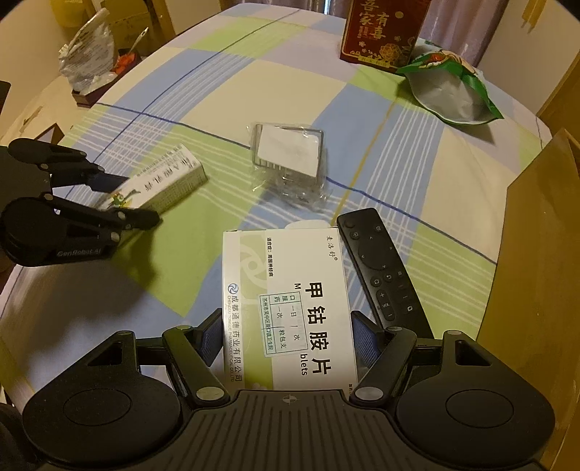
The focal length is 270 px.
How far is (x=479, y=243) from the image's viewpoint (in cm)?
22.2

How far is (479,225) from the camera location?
23.0cm

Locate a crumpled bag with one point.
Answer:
(86, 54)

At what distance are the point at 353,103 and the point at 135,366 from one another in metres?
0.330

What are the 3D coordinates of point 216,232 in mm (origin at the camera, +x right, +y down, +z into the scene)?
(-59, -15, 215)

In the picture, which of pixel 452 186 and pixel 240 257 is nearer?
pixel 240 257

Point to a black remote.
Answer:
(381,268)

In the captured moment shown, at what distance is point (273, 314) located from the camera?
0.120 metres

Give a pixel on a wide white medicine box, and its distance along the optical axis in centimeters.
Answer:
(290, 300), 12.4 centimeters

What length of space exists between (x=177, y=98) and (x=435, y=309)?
1.206 feet

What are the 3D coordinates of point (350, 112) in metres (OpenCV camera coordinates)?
(0.071, -0.160, 0.278)

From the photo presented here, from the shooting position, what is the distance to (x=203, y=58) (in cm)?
32.3

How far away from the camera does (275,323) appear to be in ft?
0.390

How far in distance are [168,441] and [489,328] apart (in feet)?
0.770

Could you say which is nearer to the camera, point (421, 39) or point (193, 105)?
point (193, 105)

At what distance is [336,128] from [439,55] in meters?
0.204

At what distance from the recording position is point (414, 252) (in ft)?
0.709

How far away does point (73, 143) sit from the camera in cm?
25.7

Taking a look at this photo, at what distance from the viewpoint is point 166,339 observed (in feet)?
0.271

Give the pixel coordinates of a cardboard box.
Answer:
(544,253)

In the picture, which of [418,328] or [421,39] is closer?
[418,328]
